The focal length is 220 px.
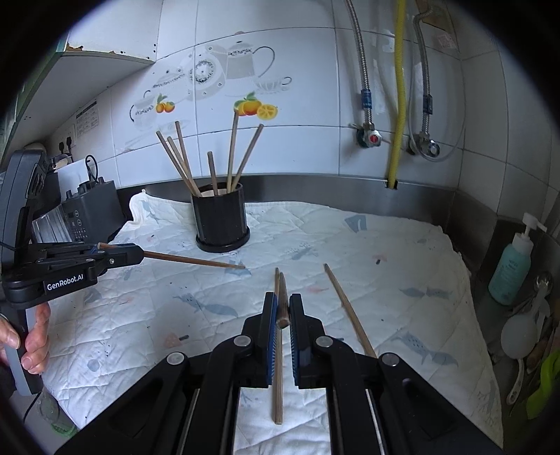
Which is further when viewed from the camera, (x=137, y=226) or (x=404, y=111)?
(x=137, y=226)

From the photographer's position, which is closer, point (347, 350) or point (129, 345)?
point (347, 350)

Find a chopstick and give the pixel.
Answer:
(282, 298)

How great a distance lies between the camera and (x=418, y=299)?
256mm

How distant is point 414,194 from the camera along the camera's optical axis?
41.4cm

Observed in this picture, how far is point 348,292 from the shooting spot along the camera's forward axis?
28.9 cm

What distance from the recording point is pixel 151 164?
0.498m

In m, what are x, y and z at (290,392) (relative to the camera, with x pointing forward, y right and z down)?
(0.167, 0.009, 0.142)

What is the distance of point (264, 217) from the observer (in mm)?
483

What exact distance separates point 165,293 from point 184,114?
1.375ft

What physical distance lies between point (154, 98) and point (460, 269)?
0.782 m

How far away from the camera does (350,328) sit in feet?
0.756

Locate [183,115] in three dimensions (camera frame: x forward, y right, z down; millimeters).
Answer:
(424, -242, -312)

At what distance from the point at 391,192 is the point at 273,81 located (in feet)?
1.164

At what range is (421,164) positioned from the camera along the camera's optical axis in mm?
400

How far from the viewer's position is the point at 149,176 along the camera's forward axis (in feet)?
1.700

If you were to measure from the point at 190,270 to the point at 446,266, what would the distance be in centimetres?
45.0

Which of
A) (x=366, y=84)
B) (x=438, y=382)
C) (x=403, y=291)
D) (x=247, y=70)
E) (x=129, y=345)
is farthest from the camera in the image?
(x=247, y=70)
